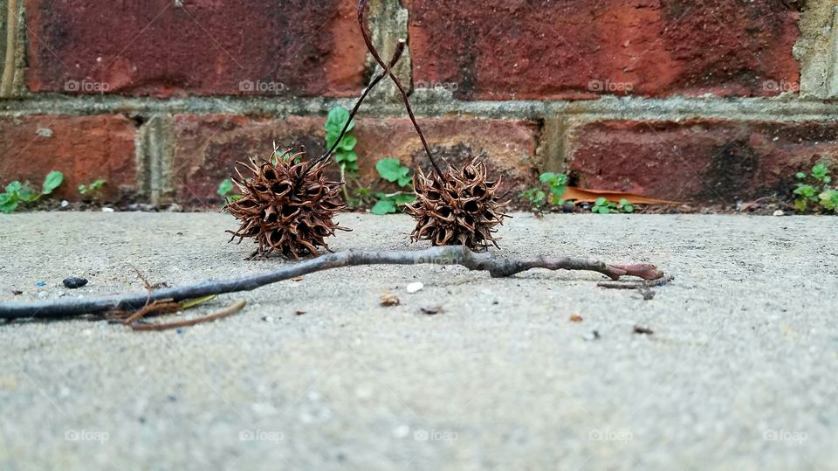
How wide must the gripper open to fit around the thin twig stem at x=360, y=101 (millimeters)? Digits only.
2
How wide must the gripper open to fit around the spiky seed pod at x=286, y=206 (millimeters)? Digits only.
35
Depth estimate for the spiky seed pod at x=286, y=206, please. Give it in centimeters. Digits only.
34.5
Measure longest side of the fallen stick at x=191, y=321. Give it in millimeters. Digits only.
33
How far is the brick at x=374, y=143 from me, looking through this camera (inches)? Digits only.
18.9
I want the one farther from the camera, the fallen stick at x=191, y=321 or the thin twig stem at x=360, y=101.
thin twig stem
